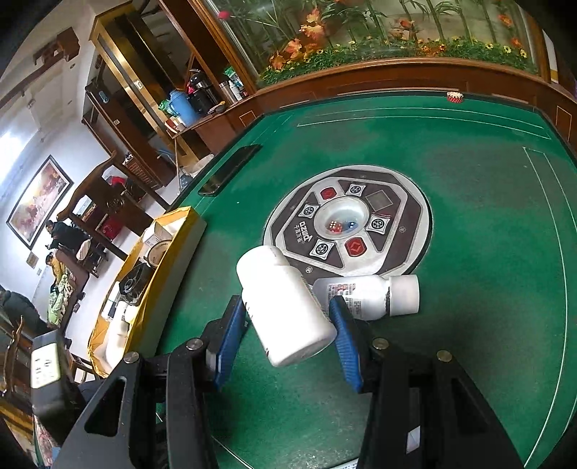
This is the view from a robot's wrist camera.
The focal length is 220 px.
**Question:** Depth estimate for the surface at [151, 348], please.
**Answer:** Roughly 0.218 m from the viewpoint.

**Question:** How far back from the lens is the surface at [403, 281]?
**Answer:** It's about 0.139 m away.

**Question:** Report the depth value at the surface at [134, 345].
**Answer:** Somewhere near 0.195 m.

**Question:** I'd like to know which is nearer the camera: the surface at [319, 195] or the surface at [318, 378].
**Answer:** It looks like the surface at [318, 378] is nearer.

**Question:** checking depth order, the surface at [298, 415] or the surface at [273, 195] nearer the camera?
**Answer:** Going with the surface at [298, 415].

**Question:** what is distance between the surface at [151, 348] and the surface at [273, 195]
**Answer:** Just about 0.272 m.

